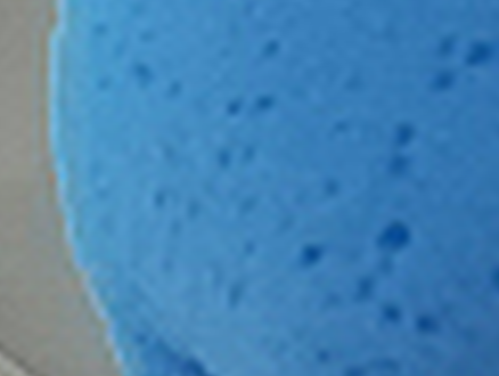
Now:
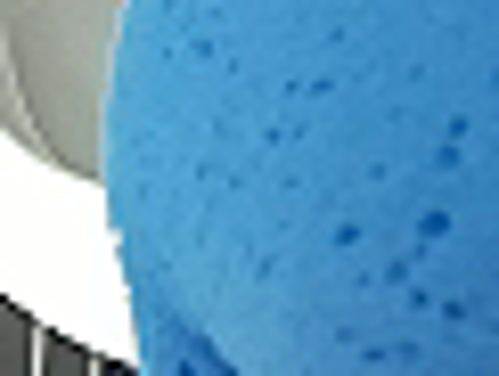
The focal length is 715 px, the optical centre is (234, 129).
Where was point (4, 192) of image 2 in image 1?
out of view
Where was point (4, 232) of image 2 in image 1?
out of view
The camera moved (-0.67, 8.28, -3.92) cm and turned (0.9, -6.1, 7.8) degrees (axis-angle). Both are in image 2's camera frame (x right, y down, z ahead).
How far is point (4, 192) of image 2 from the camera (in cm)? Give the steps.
In image 1: out of view, so can't triangulate
Estimated depth ≈ 40.2 cm
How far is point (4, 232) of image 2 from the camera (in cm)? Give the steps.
In image 1: out of view, so can't triangulate
Estimated depth ≈ 40.1 cm
